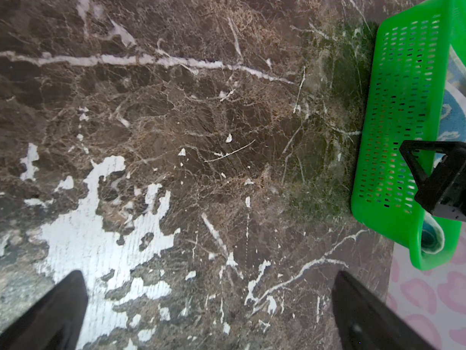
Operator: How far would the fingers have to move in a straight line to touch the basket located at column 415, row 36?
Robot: 0.417 metres in a straight line.
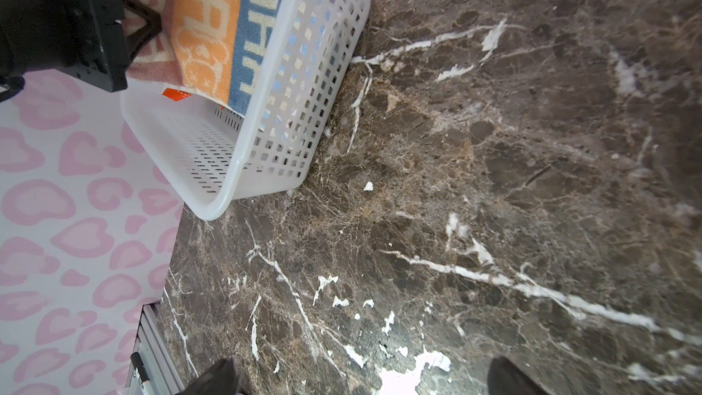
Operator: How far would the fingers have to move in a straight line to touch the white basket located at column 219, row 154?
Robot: 0.315 metres in a straight line.
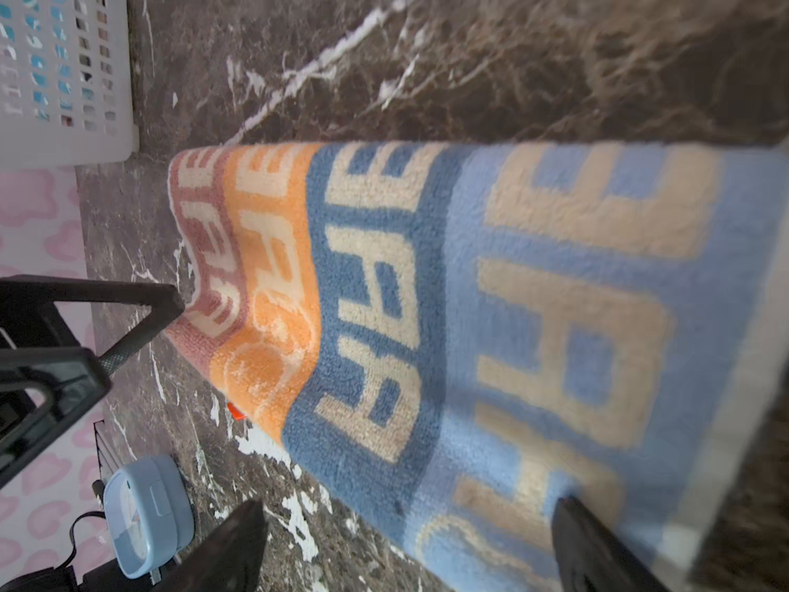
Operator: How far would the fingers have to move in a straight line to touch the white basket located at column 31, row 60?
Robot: 0.355 metres in a straight line.
